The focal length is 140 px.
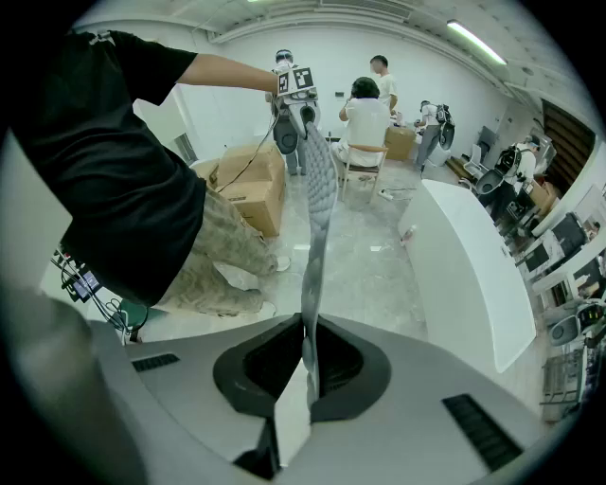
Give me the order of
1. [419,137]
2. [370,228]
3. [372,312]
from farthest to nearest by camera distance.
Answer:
1. [419,137]
2. [370,228]
3. [372,312]

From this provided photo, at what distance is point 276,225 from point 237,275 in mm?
591

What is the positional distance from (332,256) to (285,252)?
0.439m

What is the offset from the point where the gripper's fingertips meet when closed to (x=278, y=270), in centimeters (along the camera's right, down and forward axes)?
(-22.4, 17.8, 110.1)

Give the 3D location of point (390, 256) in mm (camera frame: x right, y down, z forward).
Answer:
(800, 117, 1226)

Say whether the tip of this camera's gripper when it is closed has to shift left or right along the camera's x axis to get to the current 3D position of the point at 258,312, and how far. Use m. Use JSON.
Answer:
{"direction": "left", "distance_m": 0.364}

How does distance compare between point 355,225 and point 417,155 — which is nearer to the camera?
point 355,225

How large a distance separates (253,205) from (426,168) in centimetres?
343.3

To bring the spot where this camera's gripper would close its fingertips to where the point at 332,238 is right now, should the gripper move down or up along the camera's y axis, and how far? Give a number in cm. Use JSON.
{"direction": "up", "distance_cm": 10.7}

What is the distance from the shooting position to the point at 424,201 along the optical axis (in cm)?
95.2

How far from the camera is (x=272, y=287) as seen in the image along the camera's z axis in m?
1.151

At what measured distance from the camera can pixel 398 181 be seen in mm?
1919

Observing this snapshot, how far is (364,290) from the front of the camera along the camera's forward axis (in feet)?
3.529

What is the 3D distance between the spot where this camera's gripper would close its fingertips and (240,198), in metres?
1.206

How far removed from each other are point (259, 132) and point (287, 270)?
276.2 cm

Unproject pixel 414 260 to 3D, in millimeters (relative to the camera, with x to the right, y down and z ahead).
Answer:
(996, 149, 1120)

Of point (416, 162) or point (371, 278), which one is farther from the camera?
point (416, 162)

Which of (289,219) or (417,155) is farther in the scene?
(417,155)

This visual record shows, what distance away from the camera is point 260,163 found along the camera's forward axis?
1.193 metres

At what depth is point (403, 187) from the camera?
183.4 cm

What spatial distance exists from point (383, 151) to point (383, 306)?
1.364 metres

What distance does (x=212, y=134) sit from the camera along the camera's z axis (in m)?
2.189

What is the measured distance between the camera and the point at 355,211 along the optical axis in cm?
156.4

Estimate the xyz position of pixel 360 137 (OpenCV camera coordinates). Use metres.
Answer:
(0.511, -0.992, 1.106)

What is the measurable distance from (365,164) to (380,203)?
1.838ft

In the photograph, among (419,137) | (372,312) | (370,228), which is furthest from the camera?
(419,137)

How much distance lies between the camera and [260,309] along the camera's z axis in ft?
3.403
